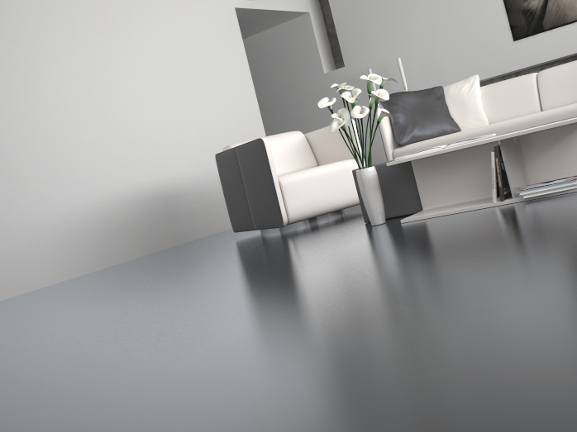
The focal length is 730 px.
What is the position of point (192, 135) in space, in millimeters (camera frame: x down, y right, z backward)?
(-764, -913, -6910)

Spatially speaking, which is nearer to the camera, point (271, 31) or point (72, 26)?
point (72, 26)

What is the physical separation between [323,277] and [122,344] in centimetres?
70

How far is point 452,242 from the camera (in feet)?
8.57

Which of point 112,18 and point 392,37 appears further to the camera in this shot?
point 392,37

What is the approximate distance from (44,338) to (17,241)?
110 inches

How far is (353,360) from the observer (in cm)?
143

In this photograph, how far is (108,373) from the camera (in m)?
1.89

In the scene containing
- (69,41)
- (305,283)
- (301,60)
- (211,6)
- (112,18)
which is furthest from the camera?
(301,60)

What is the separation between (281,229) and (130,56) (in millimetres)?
2447

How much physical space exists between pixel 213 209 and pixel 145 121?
3.55 ft

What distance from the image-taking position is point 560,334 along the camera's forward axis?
1.25 m

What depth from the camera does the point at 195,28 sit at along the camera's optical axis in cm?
716

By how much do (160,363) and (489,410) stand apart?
1033 mm

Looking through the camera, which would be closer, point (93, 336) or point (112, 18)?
point (93, 336)

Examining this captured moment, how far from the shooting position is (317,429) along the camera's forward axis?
1109 millimetres

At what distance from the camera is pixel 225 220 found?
7091 mm

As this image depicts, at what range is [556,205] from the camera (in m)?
2.90

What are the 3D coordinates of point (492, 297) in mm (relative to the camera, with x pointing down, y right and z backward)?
(182, 456, -1636)

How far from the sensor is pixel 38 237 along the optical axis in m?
5.53

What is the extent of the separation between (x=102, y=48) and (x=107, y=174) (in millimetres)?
1112

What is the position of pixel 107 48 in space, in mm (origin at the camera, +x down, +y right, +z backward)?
(-1458, -1568, -6278)

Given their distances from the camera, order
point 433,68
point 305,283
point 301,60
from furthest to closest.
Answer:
point 301,60
point 433,68
point 305,283
